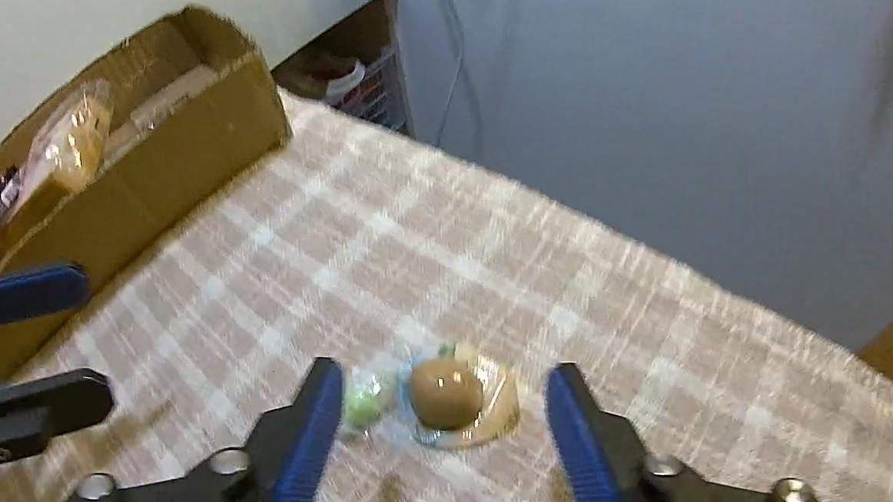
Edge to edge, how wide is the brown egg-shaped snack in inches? About 1.0 inches.
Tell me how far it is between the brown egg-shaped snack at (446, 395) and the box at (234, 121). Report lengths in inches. About 7.2 inches.
